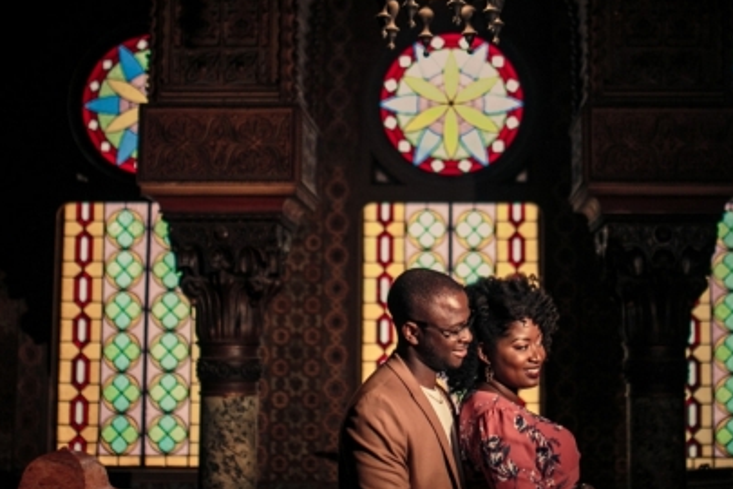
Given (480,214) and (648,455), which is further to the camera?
(480,214)

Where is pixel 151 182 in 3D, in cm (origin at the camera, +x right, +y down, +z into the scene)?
(-135, -39, 757)

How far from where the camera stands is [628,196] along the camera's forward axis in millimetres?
7453

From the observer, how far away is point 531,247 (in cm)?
981

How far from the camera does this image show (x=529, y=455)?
3.57 metres

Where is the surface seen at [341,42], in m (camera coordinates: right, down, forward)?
(-0.21, -1.71, 10.06)

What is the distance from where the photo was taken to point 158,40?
7.69 meters

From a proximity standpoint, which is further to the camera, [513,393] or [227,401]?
[227,401]

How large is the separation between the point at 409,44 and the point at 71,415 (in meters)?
4.19

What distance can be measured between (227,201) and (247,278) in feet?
1.68

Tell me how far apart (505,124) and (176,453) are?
3.86m

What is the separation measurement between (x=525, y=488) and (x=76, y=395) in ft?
23.5

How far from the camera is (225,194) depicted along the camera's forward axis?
7.59m

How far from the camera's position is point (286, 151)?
7508 millimetres

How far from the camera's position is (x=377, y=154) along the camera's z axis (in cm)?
997

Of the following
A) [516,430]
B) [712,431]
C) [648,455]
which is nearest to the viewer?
[516,430]

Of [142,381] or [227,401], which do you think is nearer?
[227,401]

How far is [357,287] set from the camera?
983 cm

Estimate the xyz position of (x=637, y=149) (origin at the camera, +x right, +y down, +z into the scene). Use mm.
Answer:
(1707, -598, 7374)

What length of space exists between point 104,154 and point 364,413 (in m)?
7.21

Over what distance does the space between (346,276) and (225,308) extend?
87.5 inches

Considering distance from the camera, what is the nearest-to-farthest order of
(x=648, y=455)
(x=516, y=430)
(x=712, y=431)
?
(x=516, y=430) → (x=648, y=455) → (x=712, y=431)

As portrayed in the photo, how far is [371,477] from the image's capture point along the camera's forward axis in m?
3.44
